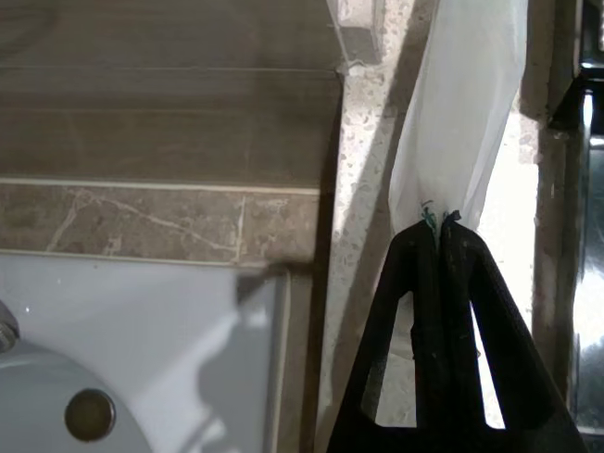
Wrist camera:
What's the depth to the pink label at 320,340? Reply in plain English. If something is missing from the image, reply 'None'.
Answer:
None
Where in the image can you see any counter? If something is missing from the image, reply 'None'.
Answer:
366,116
